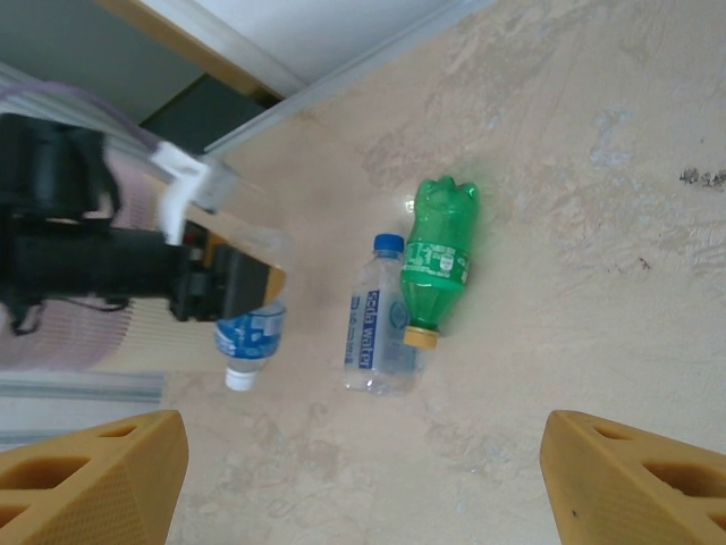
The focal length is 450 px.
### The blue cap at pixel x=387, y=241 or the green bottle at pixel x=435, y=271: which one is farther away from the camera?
the blue cap

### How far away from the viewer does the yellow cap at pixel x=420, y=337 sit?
approximately 40.7 cm

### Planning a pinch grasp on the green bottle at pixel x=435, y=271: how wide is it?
approximately 5.9 cm

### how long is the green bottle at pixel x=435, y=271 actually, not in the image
approximately 16.3 cm

